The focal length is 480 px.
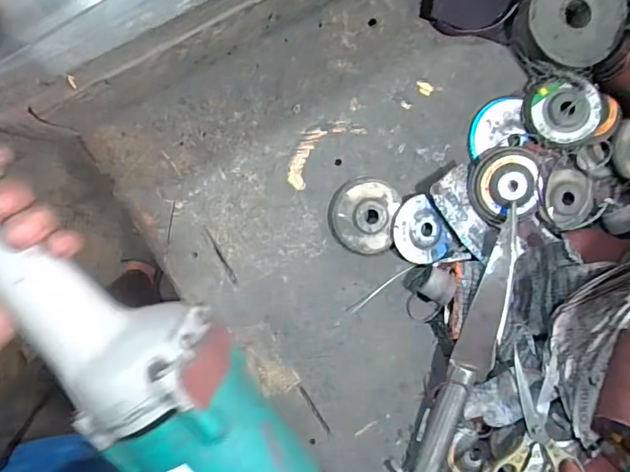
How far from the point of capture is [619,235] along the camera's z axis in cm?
55.3

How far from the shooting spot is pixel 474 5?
517mm

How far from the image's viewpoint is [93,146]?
48.5 cm

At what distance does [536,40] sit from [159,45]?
0.377 metres

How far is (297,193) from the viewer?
0.520 m

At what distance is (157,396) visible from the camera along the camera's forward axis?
26.6cm

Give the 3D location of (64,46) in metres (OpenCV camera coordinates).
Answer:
(-0.176, -0.133, 0.340)

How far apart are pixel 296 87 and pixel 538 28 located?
0.256 m

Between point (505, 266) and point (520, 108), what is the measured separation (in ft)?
0.578

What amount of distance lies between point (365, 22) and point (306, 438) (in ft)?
1.518

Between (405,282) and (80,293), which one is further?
(405,282)

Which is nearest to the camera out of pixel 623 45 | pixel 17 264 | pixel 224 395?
pixel 17 264

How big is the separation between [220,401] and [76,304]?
103 mm

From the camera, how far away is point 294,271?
52.9 cm

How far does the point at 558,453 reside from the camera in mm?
526

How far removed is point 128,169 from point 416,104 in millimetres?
314

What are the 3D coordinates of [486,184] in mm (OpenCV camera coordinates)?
(190, -57, 535)

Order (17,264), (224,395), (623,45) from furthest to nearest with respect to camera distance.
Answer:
1. (623,45)
2. (224,395)
3. (17,264)

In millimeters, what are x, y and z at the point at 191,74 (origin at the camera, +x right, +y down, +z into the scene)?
(-127, -166, 495)

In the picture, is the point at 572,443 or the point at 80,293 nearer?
the point at 80,293

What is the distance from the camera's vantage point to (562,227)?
554 mm

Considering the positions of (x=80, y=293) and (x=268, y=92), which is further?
(x=268, y=92)

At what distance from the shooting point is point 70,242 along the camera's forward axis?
0.290m
